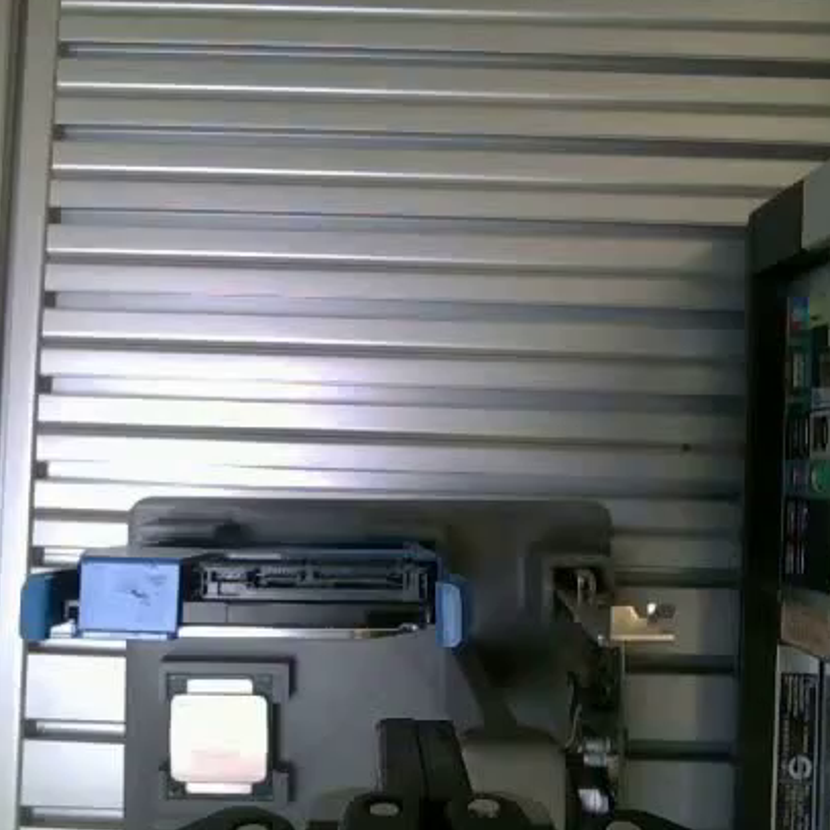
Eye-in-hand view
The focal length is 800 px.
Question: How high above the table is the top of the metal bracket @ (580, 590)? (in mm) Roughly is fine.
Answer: Its top is 128 millimeters up.

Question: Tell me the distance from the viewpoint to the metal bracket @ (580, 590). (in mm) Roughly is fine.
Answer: I'd estimate 325 millimeters.

